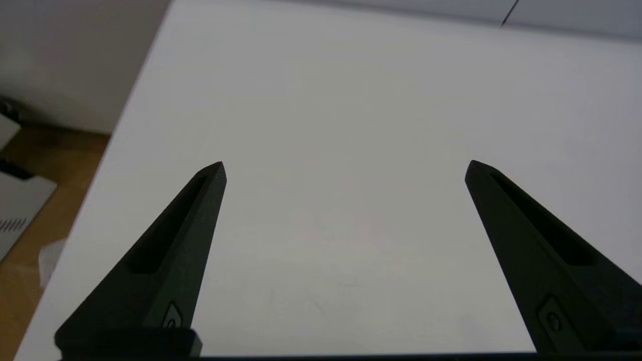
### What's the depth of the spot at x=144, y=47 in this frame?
56.4 cm

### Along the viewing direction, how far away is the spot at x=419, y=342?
28.3 cm

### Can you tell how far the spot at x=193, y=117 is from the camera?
36.3 cm

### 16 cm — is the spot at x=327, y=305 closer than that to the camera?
Nope

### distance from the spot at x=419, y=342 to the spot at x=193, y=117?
32.6 cm

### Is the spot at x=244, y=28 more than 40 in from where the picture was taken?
Nope

